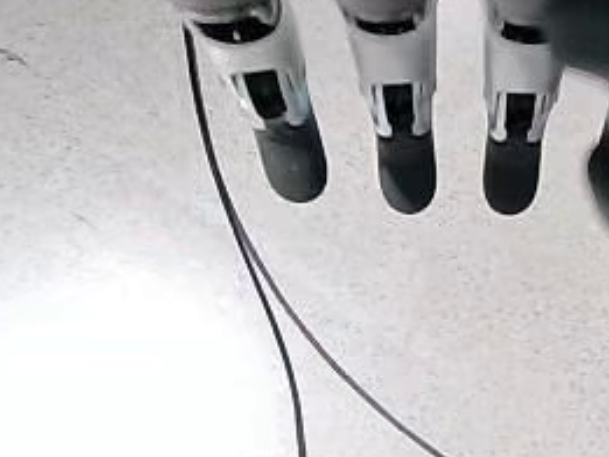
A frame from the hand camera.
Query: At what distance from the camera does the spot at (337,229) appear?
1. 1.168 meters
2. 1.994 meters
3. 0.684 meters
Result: 3
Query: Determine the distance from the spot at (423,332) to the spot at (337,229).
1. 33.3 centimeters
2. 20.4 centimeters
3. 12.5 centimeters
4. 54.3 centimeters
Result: 3
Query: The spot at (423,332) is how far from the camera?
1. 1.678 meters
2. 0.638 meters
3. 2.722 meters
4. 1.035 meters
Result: 2
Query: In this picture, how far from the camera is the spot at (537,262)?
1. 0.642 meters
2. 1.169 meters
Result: 1
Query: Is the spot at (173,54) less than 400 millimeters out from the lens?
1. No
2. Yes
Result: 1
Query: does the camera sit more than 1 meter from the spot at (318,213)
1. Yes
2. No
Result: 2
